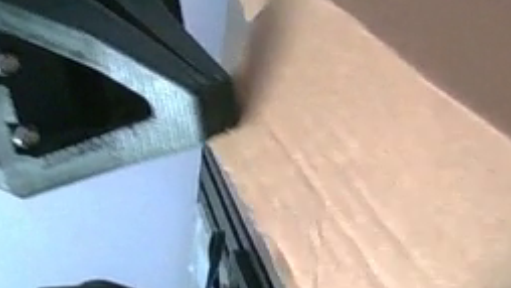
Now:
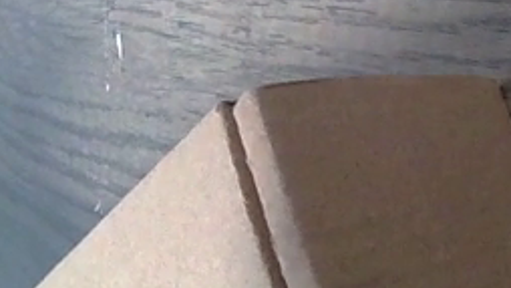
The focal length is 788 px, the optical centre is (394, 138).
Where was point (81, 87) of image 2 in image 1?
out of view
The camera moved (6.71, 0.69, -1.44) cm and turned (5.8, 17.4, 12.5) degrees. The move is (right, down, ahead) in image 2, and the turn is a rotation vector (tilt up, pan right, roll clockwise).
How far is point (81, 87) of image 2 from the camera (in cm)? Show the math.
Match in image 1: out of view, so can't triangulate
Estimated depth: about 28.7 cm
